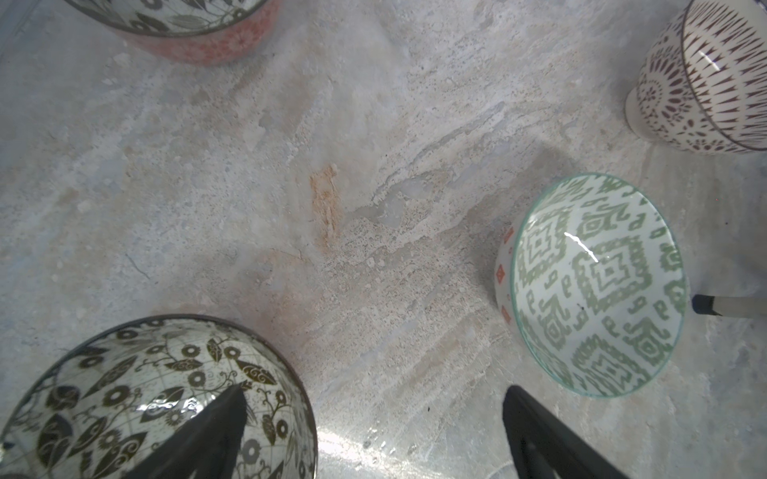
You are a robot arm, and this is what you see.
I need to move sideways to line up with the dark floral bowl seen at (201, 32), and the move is 8 centimetres to the left.
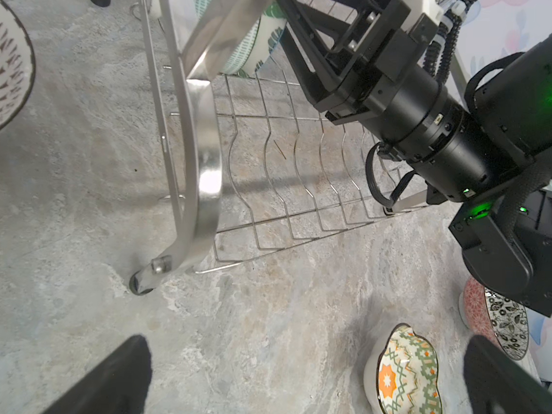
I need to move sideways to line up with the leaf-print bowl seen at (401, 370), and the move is 10 centimetres to the right.
